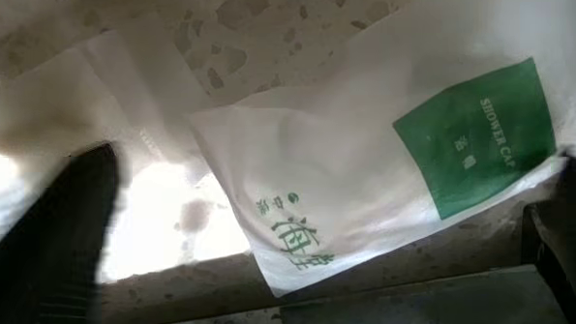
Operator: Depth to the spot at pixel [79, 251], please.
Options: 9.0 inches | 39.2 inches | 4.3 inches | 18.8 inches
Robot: 4.3 inches
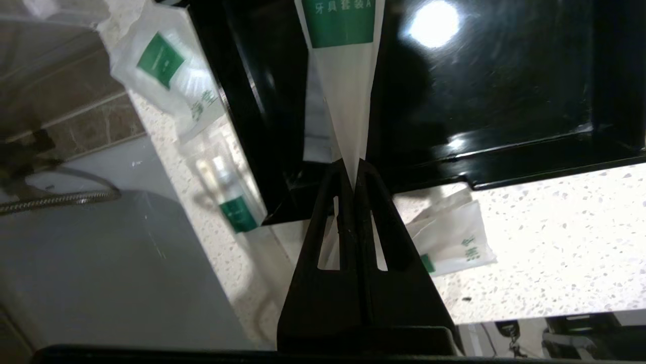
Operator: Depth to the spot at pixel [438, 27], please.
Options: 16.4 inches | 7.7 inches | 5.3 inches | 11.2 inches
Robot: 7.7 inches
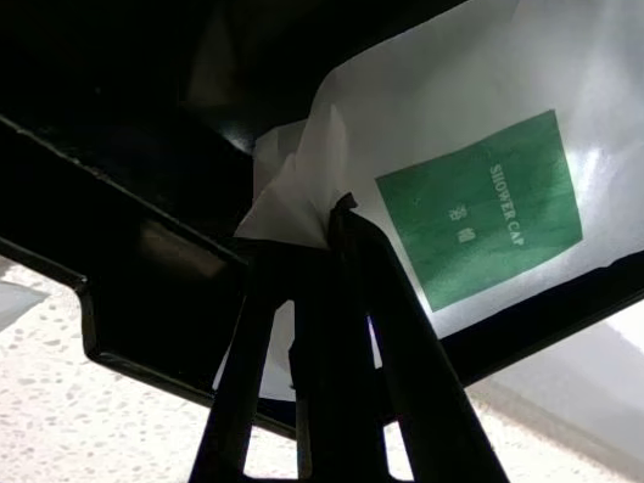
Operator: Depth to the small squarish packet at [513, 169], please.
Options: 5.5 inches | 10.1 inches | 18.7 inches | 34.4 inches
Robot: 5.5 inches
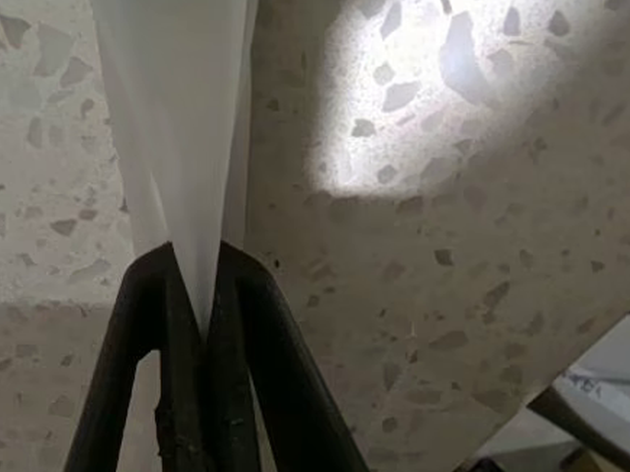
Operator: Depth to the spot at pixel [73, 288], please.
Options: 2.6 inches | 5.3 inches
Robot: 5.3 inches
